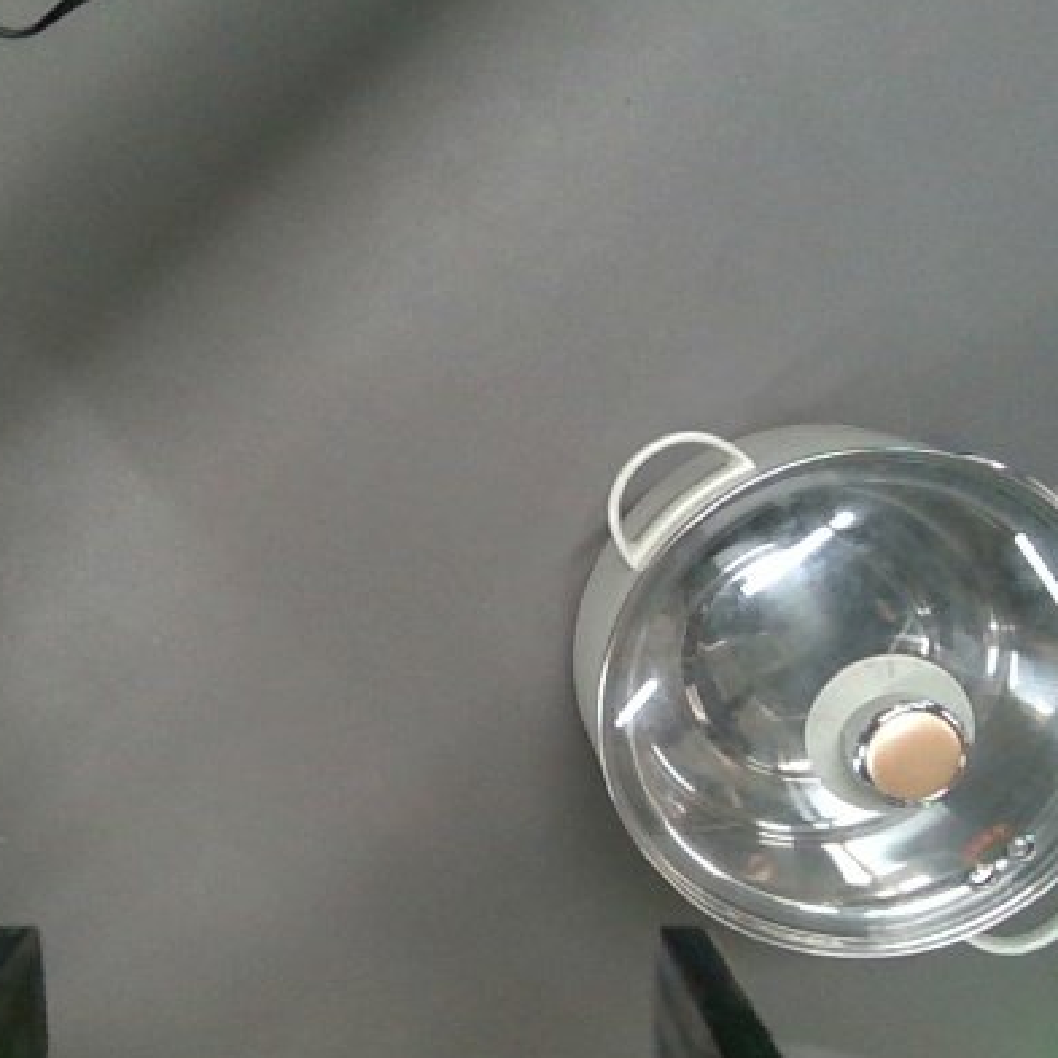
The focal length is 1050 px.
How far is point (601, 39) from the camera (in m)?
0.547
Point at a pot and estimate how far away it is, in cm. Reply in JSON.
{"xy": [870, 725], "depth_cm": 41.9}
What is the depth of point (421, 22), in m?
0.553
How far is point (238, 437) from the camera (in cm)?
60.4
